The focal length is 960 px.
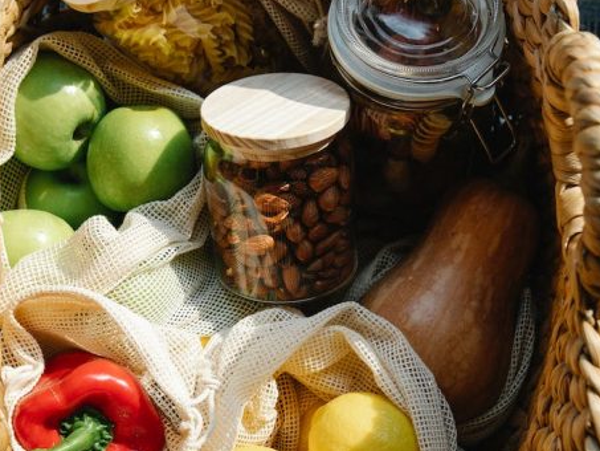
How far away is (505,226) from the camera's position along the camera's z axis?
0.82 m

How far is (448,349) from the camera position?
79 cm

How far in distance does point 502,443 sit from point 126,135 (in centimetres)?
41

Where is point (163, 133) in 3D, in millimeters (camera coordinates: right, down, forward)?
(-119, -81, 837)

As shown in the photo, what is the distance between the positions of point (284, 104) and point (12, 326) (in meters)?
0.28

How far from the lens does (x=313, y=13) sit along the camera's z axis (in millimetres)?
855

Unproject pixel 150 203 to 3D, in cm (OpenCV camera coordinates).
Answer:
(-13, -2, 83)

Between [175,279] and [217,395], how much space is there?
12 centimetres

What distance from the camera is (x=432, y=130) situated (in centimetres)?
80

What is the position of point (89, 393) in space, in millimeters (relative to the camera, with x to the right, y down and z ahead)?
(-161, 128, 728)

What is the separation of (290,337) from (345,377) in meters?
0.06

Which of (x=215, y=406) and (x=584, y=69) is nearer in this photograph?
(x=584, y=69)

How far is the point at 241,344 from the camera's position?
0.78 m

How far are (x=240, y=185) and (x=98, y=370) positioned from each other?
0.61 feet

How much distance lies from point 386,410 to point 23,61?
416mm

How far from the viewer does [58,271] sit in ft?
2.58

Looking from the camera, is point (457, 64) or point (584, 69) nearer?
point (584, 69)

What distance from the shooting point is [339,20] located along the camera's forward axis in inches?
30.9

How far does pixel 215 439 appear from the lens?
29.2 inches

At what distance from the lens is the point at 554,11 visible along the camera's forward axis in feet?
2.27
